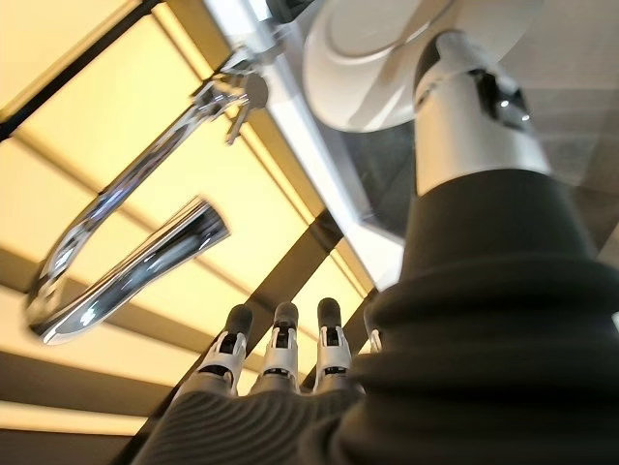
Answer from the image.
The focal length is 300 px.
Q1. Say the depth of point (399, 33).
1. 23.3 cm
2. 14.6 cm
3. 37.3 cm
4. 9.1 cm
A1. 1

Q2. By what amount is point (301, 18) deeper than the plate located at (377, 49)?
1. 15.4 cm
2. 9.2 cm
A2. 2

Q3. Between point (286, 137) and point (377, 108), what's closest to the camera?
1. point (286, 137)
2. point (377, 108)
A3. 2

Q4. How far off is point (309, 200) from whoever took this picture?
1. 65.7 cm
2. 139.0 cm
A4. 1

